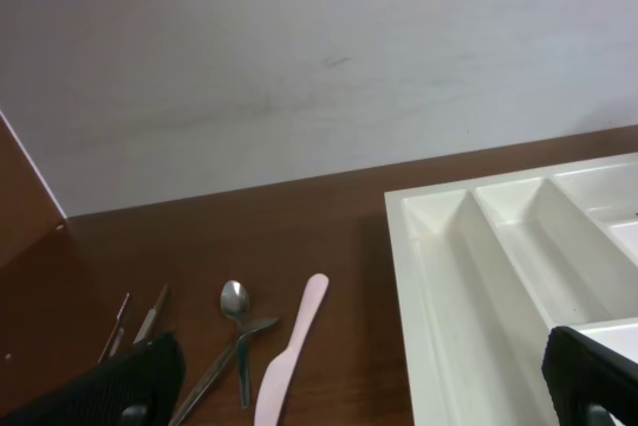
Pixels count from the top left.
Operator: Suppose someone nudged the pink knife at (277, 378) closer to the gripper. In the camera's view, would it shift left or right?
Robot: right
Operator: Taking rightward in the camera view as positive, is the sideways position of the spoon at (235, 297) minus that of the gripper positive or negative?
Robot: negative
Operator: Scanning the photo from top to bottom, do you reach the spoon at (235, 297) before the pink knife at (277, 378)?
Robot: yes
